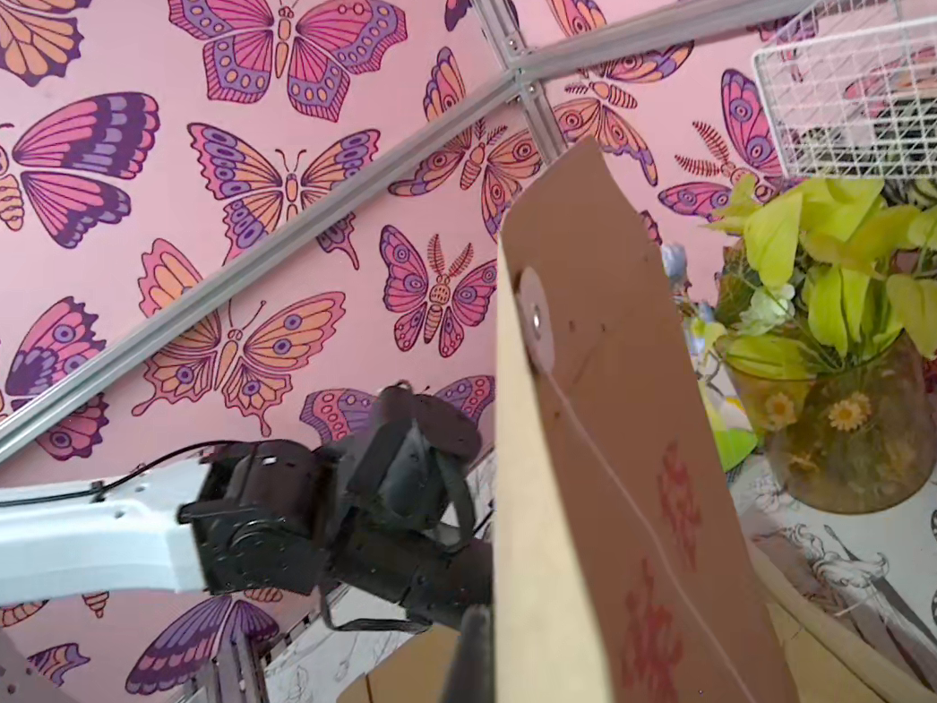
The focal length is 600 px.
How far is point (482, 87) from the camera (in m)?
0.85
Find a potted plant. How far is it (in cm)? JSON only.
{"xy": [855, 262], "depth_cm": 40.8}
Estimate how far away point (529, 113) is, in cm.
89.0
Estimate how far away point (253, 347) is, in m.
0.77
